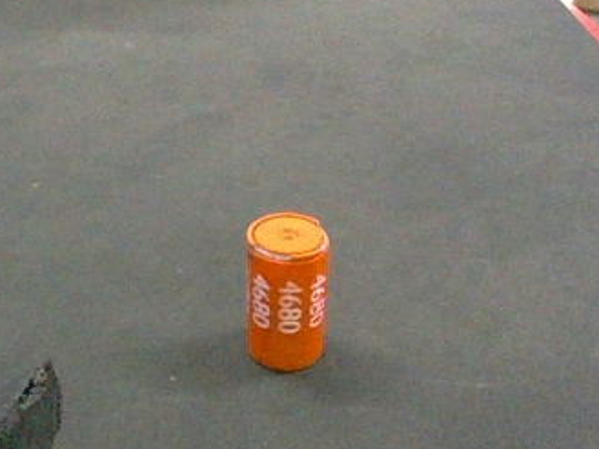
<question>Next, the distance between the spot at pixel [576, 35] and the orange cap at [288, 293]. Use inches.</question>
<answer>Around 33.6 in</answer>
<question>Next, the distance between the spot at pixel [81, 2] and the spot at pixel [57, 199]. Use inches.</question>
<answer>Around 26.9 in</answer>
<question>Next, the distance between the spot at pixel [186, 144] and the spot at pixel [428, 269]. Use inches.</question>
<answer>Around 11.3 in</answer>
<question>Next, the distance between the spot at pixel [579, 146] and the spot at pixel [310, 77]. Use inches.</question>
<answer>Around 12.7 in</answer>
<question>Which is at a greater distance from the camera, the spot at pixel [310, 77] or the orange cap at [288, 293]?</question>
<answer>The spot at pixel [310, 77]</answer>
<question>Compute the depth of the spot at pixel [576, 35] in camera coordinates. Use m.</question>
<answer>Around 1.070 m</answer>
